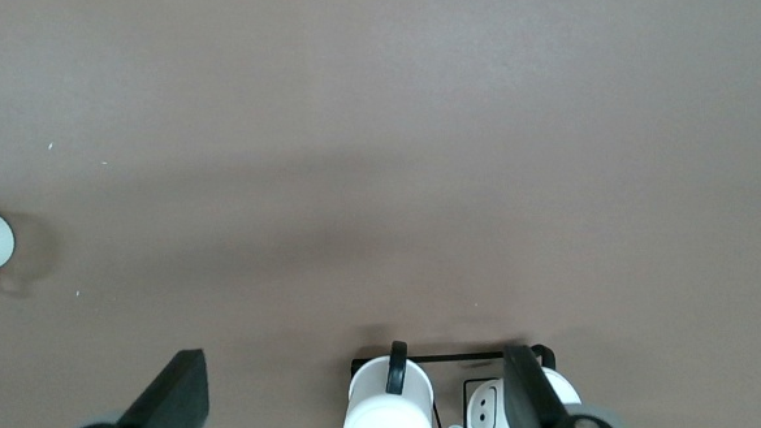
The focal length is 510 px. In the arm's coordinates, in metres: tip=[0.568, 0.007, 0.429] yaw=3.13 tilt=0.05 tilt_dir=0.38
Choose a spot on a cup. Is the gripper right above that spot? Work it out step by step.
Cup: at (388, 427)
Where the gripper would land: (393, 173)
Offset right in the picture: about -0.002 m
Offset up in the picture: about -0.219 m
Picture right, in the arm's axes = (cos(yaw), sin(yaw)) = (cos(3.13), sin(3.13)) = (-1.000, 0.012)
Picture up, in the arm's axes = (-sin(yaw), cos(yaw)) = (-0.012, -1.000)
Move = offset right * picture right + offset up * picture up = -0.002 * (-1.000, 0.012) + (-0.219) * (-0.012, -1.000) = (0.005, 0.219) m
Target = tip + move = (0.568, 0.007) + (0.005, 0.219) = (0.573, 0.226) m
Distance to move = sqrt(0.005^2 + 0.219^2) = 0.219 m
Lined up (within 0.02 m)? 0.219 >= 0.02, so no
